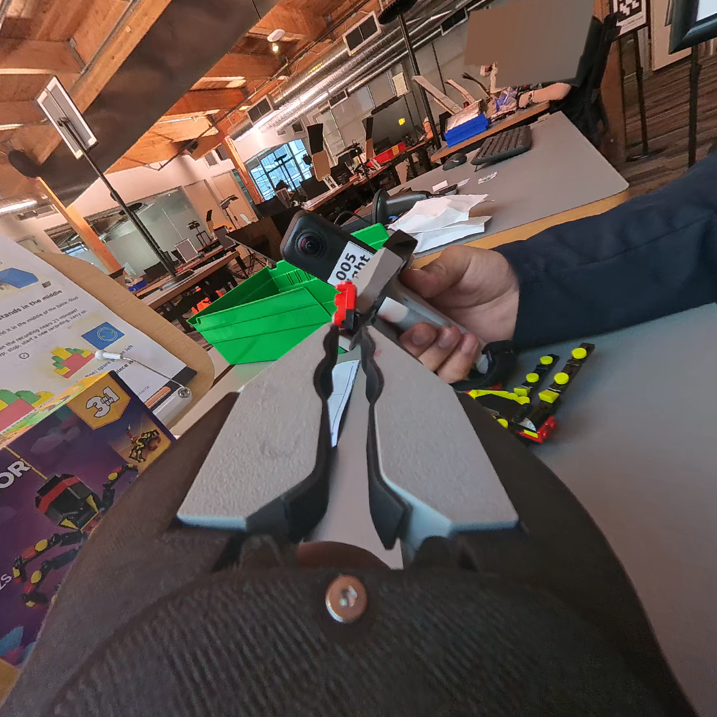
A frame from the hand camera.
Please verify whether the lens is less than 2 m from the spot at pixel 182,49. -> no
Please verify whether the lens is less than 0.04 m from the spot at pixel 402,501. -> no
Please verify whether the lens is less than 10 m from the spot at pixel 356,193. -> yes
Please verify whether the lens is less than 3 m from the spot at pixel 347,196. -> no
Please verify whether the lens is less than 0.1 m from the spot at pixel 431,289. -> no
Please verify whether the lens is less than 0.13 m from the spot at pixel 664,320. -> no
